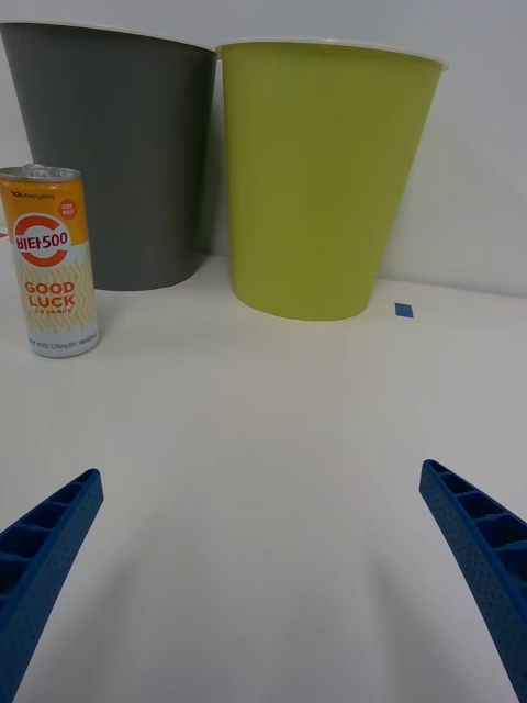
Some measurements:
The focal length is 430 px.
How far do you reckon the gray bin at column 120, row 159 is from the light green bin at column 321, row 177? I need it in mm. -> Around 182 mm
In this image, is the light green bin at column 321, row 177 narrower than 300 mm? -> Yes
Depth reading at the light green bin at column 321, row 177? I need it in mm. -> Around 359 mm
